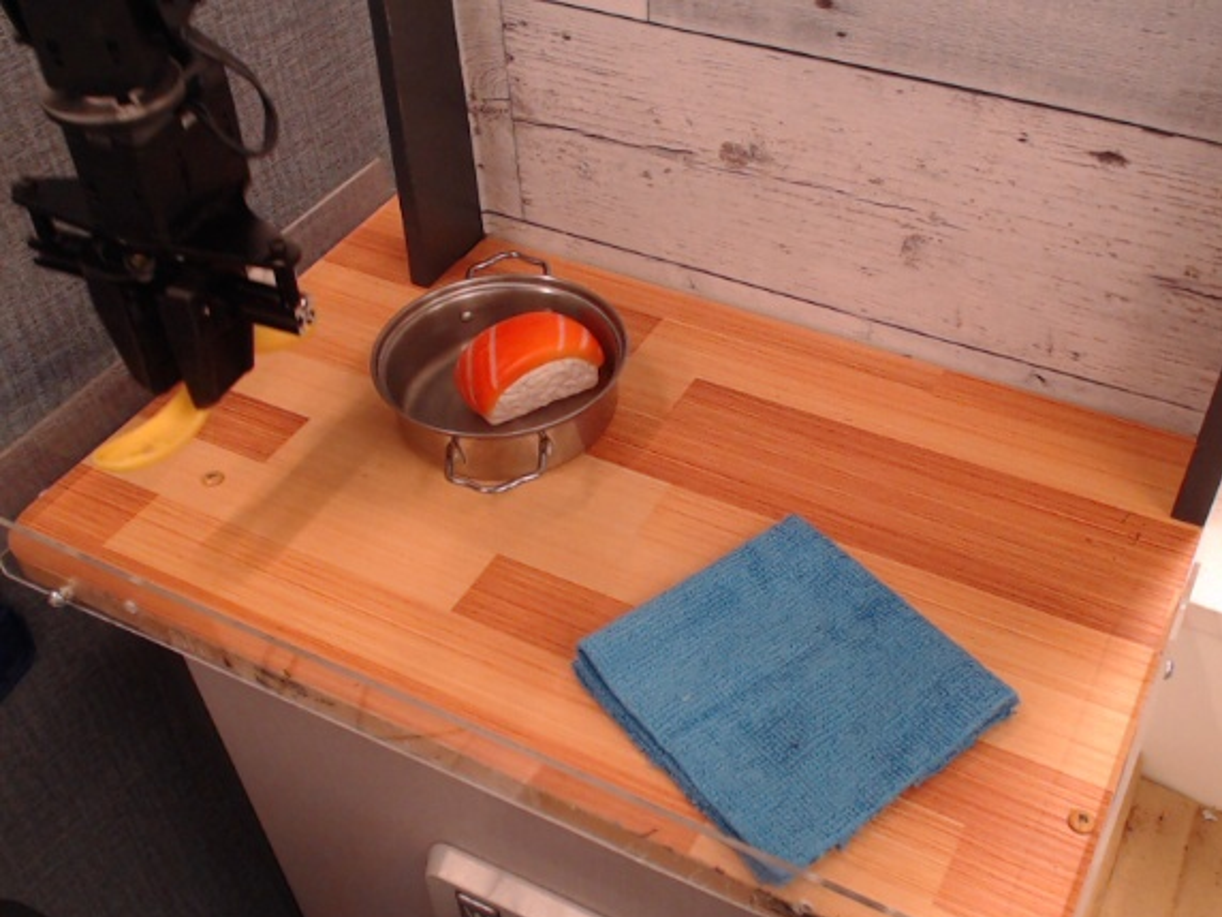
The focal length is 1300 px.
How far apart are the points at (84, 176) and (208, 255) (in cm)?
4.2
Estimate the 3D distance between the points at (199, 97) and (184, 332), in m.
0.074
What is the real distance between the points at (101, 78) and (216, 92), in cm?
4.2
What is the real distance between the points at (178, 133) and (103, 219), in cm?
3.8
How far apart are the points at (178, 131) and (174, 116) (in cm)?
0.5
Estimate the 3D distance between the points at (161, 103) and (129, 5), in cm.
2.8
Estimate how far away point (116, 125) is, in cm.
36.7
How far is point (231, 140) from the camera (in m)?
0.415
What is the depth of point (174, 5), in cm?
36.7
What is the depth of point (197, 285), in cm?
41.1
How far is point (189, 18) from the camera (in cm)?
38.0
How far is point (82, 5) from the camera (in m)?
0.350
